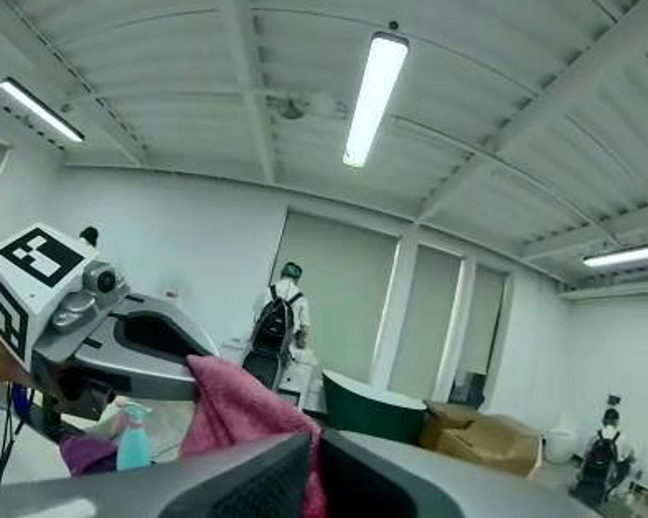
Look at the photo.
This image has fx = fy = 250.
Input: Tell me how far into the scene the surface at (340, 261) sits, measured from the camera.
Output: about 3.526 m
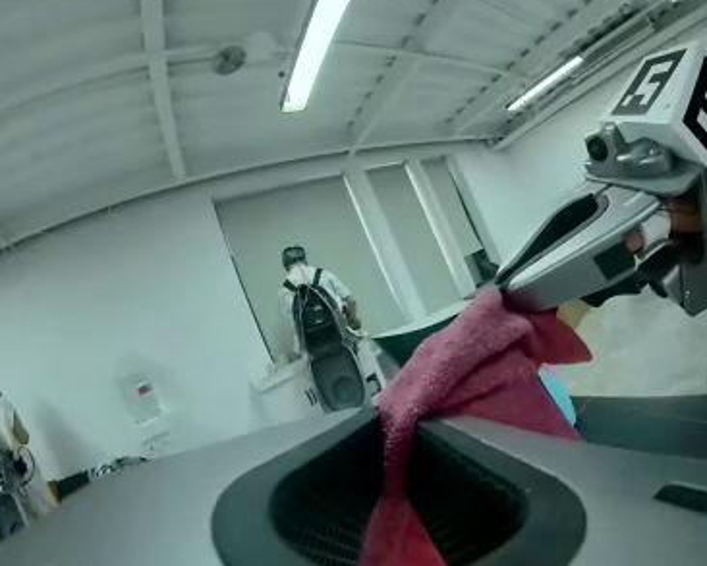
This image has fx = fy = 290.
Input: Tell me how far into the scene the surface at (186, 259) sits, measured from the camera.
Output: about 2.757 m
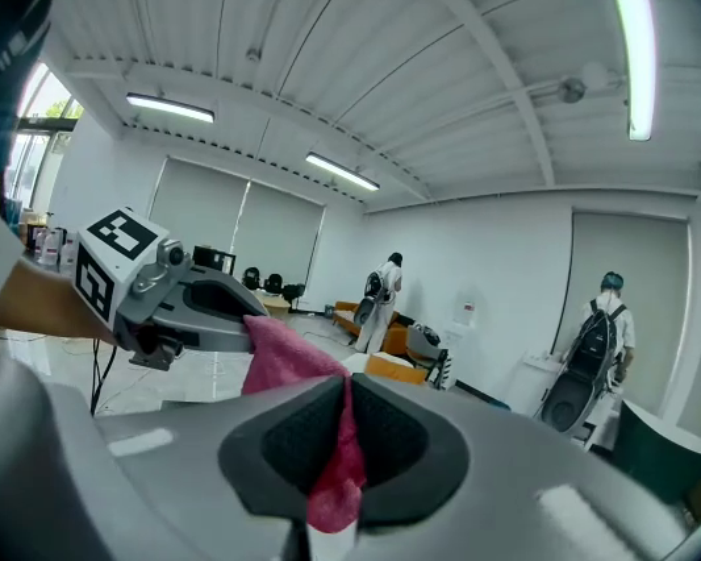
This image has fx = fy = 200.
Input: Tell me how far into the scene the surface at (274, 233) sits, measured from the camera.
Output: about 4.255 m
